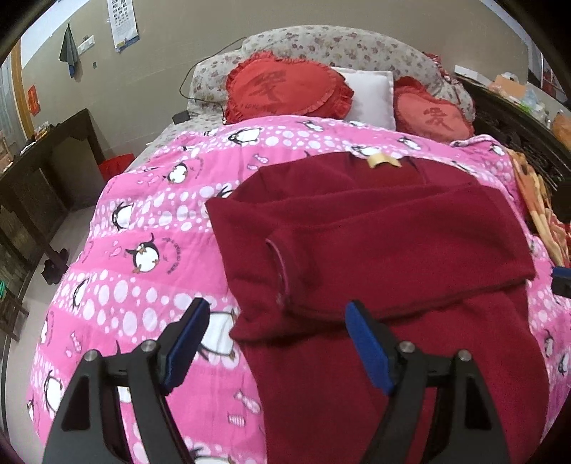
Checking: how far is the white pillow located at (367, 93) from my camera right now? Around 21.8 in
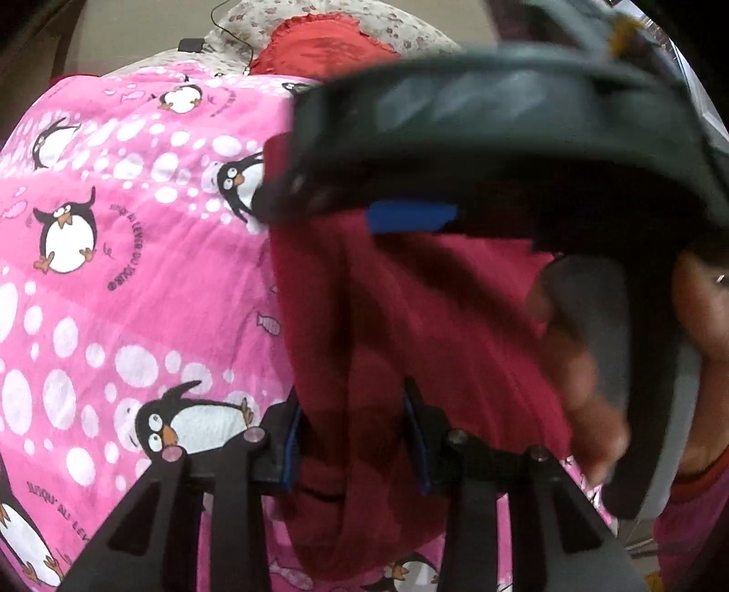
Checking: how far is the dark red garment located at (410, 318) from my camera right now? Around 5.6 in
